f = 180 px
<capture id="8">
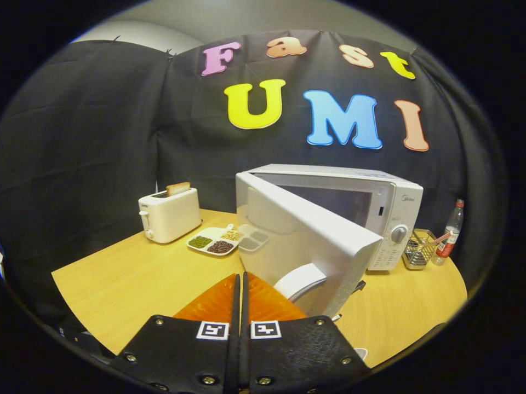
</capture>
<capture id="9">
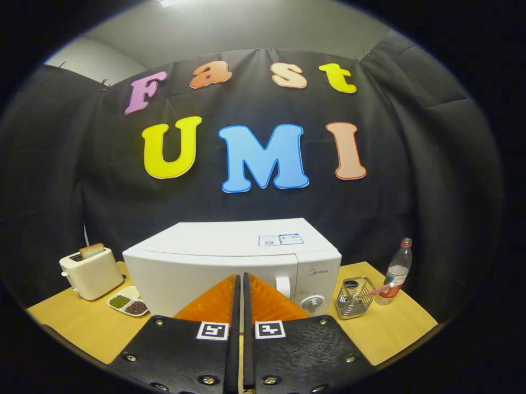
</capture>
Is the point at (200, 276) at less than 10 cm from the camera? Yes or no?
No.
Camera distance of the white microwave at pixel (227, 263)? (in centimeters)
23.5
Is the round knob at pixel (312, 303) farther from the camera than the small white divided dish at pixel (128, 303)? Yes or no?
No.
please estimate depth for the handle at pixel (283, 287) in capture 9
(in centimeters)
22.0
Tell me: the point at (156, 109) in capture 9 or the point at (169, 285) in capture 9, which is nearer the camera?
point at (169, 285) in capture 9
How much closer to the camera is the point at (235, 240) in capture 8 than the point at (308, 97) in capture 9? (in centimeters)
15.0
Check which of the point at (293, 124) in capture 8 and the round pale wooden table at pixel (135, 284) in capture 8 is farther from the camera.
point at (293, 124) in capture 8
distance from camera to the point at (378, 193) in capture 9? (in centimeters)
65.5
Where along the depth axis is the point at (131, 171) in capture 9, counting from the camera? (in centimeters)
66.9
